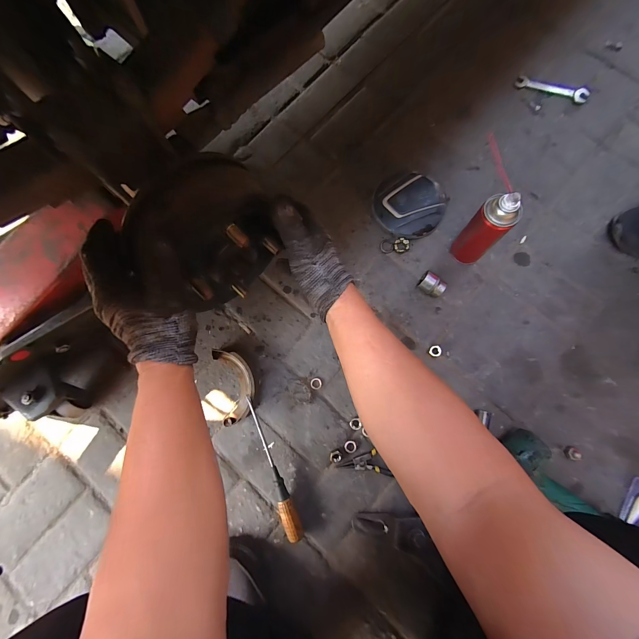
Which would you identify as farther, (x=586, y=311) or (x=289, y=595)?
(x=586, y=311)

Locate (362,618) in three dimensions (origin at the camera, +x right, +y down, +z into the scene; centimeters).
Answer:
(7.2, 50.4, 49.4)

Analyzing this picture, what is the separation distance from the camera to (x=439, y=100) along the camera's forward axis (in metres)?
0.656

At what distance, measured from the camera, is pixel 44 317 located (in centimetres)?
44.5

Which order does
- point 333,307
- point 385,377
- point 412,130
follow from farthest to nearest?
point 412,130, point 333,307, point 385,377

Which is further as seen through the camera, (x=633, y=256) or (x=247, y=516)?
(x=633, y=256)

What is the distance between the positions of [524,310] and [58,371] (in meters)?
0.863

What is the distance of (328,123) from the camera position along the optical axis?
670 mm

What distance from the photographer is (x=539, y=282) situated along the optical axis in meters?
0.586

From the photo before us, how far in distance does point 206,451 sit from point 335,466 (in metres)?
0.333

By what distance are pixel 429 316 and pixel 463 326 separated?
0.219ft

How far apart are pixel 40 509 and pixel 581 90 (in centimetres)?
137.9

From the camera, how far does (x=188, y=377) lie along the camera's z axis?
27.0 centimetres

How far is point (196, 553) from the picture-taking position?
0.221 m

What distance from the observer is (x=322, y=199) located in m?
0.646

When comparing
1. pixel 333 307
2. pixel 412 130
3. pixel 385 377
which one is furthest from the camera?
pixel 412 130

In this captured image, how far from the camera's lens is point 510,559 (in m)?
0.186

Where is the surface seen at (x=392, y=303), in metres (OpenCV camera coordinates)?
(0.146, -0.032, 0.585)

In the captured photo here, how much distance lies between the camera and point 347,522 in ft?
1.686

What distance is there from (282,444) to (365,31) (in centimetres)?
95.4

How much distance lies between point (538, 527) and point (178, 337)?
0.300m

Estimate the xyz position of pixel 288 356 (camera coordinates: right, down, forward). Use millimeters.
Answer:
(-61, 73, 571)

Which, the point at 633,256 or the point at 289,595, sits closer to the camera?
the point at 289,595
